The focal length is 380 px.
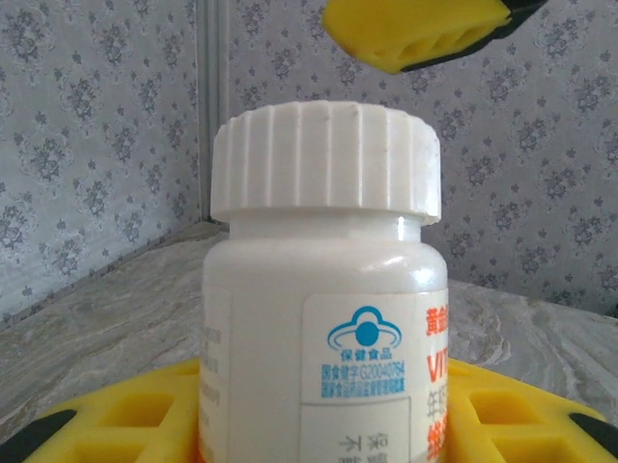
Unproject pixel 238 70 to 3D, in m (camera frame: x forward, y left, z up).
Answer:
(0.672, 0.133, 0.288)

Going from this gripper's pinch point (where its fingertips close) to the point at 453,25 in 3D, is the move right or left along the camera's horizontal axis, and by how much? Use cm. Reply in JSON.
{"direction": "right", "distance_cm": 4.4}

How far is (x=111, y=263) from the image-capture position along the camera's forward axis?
22.14 inches

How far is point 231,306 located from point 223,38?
2.314 ft

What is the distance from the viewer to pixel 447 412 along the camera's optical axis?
0.06 m

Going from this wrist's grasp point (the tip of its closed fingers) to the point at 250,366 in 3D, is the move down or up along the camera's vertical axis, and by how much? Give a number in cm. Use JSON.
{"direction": "up", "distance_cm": 1.7}

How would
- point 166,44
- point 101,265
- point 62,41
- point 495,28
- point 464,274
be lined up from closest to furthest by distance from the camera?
point 495,28 < point 62,41 < point 101,265 < point 166,44 < point 464,274

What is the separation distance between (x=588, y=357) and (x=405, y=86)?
44.7cm

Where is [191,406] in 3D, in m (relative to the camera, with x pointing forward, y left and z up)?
(0.066, 0.021, -0.031)

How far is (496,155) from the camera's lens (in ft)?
1.92

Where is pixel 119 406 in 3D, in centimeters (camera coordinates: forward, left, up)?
(6.8, 3.5, -3.2)

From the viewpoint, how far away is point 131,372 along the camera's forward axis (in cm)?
36.7

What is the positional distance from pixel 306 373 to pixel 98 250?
22.65 inches

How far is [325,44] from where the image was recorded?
0.61 metres

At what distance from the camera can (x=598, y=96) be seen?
51.9 centimetres

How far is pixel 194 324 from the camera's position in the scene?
444 mm

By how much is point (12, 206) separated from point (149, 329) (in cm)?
20.1

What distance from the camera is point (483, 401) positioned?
0.229 feet

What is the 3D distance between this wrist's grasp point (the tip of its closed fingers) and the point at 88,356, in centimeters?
38.0

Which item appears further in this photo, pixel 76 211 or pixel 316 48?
pixel 316 48

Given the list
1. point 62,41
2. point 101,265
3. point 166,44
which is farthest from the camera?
point 166,44

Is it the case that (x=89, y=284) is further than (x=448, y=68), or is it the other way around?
(x=448, y=68)

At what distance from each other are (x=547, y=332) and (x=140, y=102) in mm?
652

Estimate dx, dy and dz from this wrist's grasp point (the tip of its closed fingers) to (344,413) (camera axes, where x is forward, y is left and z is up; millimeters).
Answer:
(-45, -3, 12)

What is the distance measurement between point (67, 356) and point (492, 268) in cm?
61.9

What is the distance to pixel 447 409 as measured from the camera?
6.4cm

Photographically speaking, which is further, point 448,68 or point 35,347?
point 448,68
